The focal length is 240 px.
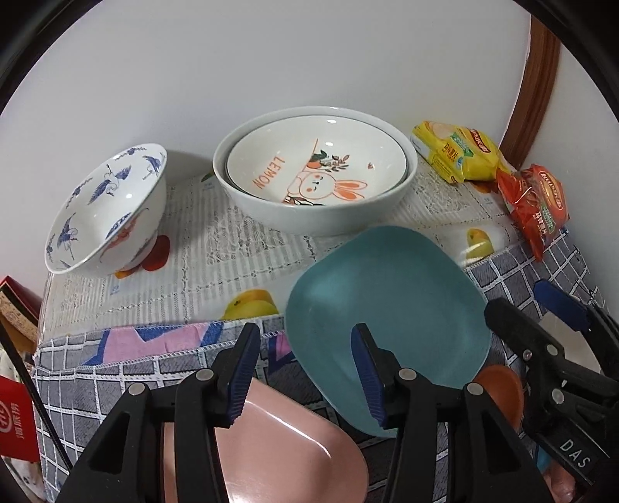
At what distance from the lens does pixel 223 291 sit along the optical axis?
7.91 inches

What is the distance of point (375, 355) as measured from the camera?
3.52 inches

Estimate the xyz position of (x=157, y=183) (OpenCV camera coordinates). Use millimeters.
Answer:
(-128, -73, 166)

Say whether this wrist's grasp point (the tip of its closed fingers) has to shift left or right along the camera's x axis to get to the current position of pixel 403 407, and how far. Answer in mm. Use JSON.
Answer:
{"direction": "right", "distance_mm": 32}

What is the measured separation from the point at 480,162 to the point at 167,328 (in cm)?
41.8

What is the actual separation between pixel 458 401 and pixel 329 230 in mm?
151

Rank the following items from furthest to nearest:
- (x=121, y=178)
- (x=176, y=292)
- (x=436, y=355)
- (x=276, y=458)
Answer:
1. (x=121, y=178)
2. (x=176, y=292)
3. (x=436, y=355)
4. (x=276, y=458)

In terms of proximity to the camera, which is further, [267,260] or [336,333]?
[267,260]

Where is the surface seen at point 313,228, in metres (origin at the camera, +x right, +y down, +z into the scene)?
(0.006, -0.032, 0.182)

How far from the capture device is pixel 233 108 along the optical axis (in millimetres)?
238

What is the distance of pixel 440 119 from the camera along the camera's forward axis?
0.315m

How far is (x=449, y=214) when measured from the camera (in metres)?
0.244

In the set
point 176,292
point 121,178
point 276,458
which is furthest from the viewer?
point 121,178

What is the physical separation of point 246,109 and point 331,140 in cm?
11.7

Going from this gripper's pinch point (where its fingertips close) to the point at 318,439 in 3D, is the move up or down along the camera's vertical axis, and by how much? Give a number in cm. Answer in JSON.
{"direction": "down", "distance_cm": 6.6}

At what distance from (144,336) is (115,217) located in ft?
0.595

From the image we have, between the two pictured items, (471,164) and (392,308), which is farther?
(471,164)

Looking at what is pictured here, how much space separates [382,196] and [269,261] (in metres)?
0.114

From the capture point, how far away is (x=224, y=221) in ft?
0.800

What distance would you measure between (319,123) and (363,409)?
1.007ft

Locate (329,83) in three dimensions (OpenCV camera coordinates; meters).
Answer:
(0.030, -0.244, 0.242)

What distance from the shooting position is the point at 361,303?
0.184 m

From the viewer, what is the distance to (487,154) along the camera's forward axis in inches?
10.05

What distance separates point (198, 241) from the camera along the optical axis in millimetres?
231

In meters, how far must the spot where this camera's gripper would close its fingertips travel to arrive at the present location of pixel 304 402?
0.064

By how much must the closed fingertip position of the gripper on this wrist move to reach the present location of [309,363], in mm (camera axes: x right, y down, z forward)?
(2, 26, 15)

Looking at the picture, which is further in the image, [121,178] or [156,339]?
[121,178]
